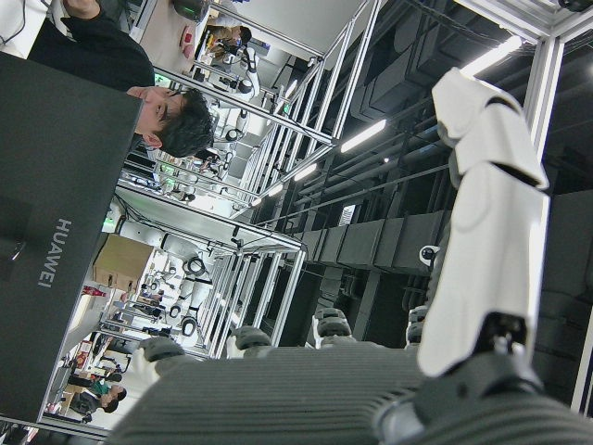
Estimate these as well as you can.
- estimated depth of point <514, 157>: 10.5 cm.
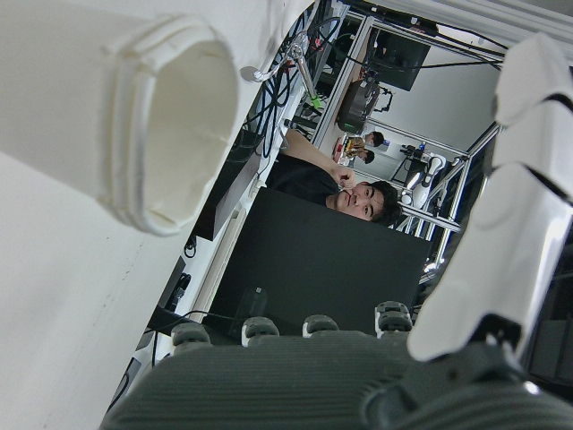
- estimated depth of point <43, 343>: 31.6 cm.
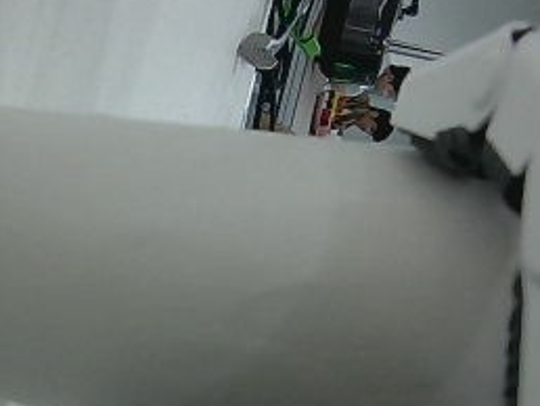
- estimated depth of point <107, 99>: 27.9 cm.
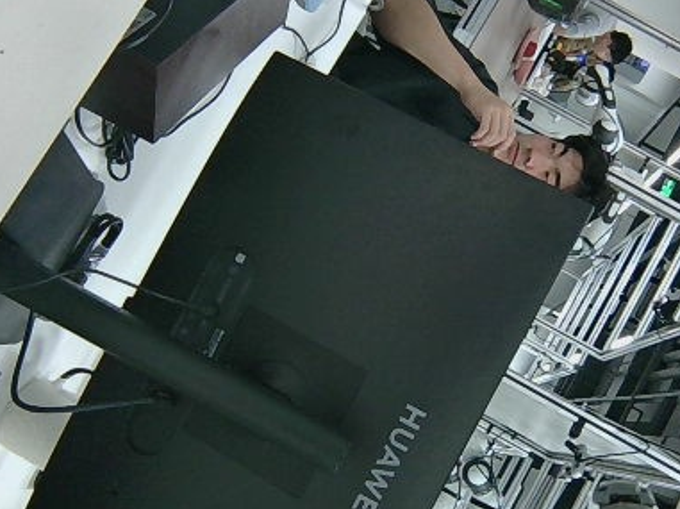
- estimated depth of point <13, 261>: 62.7 cm.
